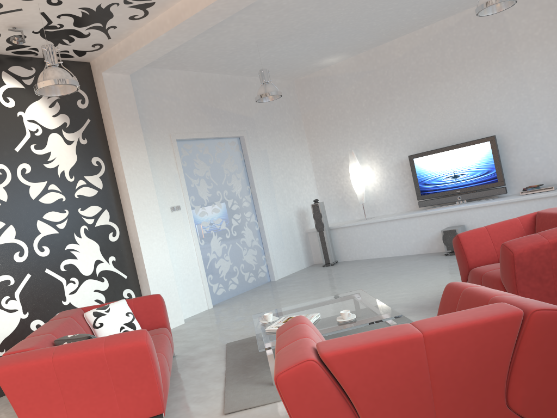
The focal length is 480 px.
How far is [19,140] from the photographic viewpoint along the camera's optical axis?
5248 millimetres

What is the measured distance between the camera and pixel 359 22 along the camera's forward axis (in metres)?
6.73

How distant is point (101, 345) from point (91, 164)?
3.35 m

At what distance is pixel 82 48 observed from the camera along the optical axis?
5.56m

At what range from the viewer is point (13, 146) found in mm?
5194

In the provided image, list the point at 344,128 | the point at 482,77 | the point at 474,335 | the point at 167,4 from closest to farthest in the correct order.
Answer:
the point at 474,335
the point at 167,4
the point at 482,77
the point at 344,128

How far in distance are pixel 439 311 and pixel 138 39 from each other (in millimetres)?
4413

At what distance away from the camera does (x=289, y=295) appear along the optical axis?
664cm

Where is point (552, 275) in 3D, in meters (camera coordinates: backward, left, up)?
(-3.39, -1.93, -0.46)

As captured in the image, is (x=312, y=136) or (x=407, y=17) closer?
(x=407, y=17)

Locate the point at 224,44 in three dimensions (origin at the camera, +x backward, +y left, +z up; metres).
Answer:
(-6.48, 0.72, 2.20)

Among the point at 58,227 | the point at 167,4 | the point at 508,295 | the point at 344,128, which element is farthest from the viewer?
the point at 344,128

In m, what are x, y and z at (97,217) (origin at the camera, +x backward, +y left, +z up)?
(-5.81, 2.18, -0.11)

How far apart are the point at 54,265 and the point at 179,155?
2344 millimetres

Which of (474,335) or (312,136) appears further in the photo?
(312,136)

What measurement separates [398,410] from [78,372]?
81.5 inches

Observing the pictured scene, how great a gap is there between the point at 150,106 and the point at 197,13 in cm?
217

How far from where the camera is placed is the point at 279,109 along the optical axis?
8.87 m

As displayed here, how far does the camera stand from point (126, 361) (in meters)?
3.05

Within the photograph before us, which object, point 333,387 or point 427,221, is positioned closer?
point 333,387

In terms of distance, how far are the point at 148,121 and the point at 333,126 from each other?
145 inches

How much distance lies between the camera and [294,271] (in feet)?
27.8

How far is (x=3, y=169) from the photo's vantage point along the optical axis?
5081 millimetres
